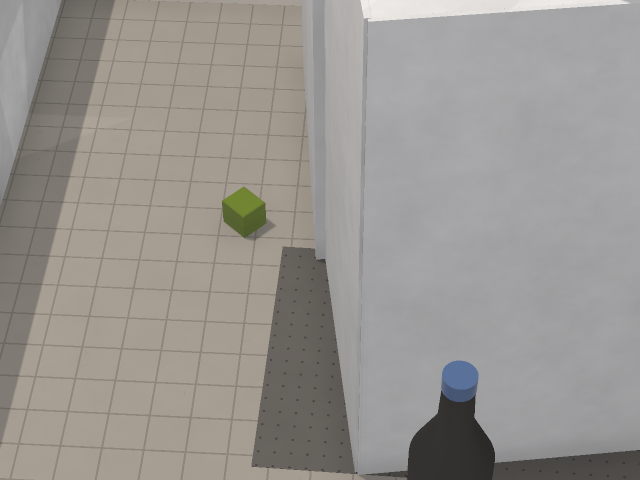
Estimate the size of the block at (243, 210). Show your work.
True size: about 5.0 cm
Edges: (232, 194), (256, 229)
Size in the image = sqrt((256 - 232)^2 + (229 - 194)^2) = 42 px
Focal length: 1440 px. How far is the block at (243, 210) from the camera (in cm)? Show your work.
Distance = focal length * true size / size in the image = 1440 * 5.0 / 42 = 171.4 cm
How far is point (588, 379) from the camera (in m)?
1.390
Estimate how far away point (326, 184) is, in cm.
155.7
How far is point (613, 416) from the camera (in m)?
1.440
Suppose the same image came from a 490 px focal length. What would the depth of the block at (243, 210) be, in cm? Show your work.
Distance = focal length * true size / size in the image = 490 * 5.0 / 42 = 58.3 cm
